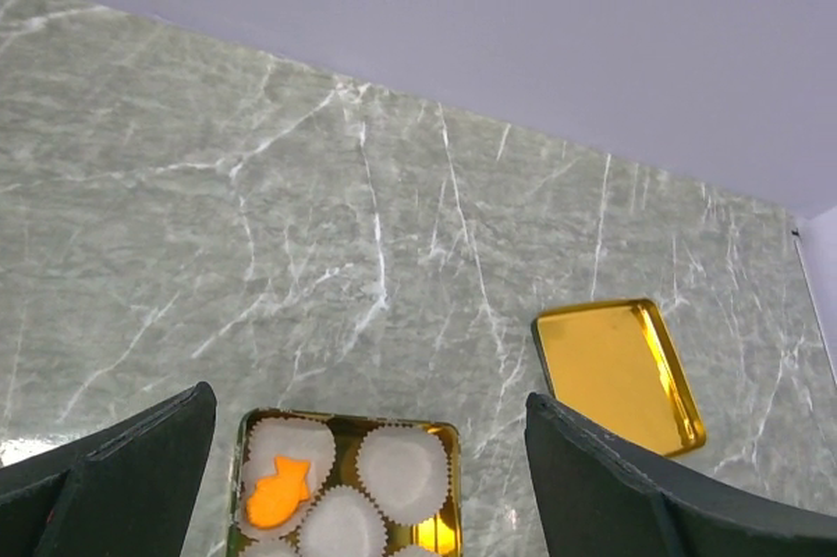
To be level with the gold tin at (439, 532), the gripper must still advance 7.4 cm.
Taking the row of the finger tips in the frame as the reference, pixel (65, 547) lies below it.
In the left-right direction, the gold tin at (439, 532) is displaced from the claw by 4.4 cm to the right.
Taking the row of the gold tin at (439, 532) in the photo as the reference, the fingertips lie above it.
